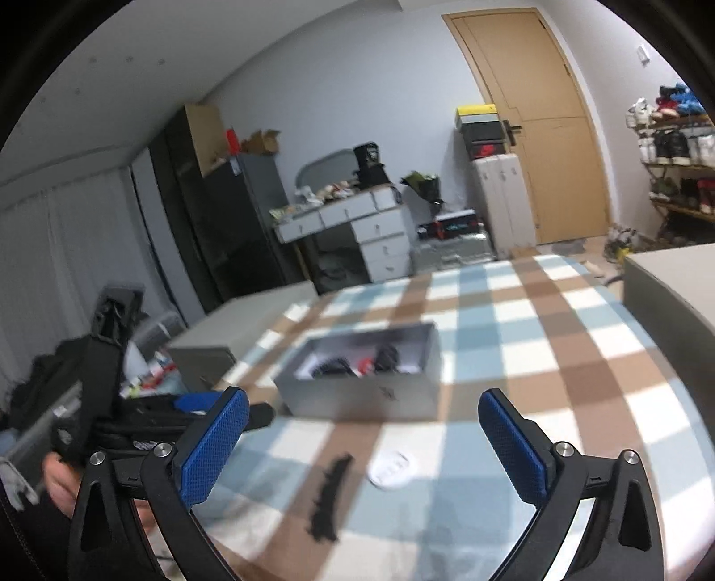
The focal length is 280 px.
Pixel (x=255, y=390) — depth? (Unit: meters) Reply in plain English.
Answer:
I'd estimate 0.42 m.
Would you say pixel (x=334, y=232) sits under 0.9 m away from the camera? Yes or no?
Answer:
no
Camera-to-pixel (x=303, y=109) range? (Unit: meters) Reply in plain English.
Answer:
Estimated at 1.90 m.
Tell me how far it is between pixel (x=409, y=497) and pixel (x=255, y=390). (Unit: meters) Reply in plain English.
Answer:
About 0.32 m, straight-line.
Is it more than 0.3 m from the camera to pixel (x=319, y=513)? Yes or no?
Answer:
no
